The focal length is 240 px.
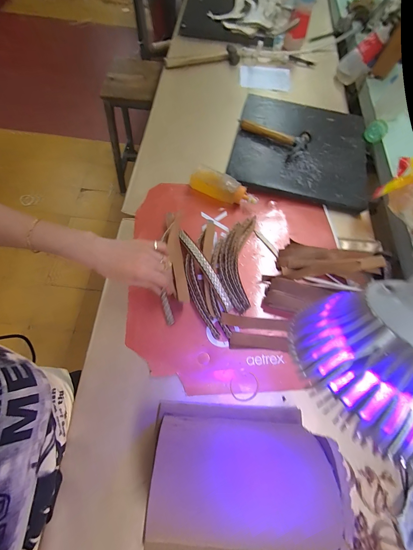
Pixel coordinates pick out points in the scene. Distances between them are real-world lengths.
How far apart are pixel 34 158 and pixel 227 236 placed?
1651 mm

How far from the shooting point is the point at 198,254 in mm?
434

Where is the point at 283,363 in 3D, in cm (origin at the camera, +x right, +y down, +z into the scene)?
(12.4, 14.2, 39.1)

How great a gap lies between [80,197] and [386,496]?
1.628 m

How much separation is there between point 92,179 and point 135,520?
1.501 m

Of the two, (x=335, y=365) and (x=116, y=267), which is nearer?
(x=335, y=365)

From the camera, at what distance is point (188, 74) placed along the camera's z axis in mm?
671

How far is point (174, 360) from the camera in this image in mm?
385

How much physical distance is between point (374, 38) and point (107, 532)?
1.142 m

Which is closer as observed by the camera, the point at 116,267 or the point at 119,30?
the point at 116,267

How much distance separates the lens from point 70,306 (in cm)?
111.6

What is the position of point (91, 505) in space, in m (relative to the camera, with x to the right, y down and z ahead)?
(-0.146, 0.292, 0.307)

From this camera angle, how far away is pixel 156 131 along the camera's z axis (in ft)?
1.860

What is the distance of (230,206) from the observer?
51.4cm

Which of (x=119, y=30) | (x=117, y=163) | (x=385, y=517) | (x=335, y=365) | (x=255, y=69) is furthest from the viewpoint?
(x=119, y=30)

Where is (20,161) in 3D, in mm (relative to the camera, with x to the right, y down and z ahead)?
(-1137, -692, 1483)

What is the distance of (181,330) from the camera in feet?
1.326

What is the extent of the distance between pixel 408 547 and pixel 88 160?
1964 millimetres

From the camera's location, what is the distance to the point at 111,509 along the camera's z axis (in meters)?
0.311

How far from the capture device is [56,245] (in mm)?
331

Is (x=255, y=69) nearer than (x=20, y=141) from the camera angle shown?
Yes

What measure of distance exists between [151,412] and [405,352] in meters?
0.343

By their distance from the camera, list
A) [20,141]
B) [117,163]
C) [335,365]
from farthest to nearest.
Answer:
[20,141] > [117,163] > [335,365]
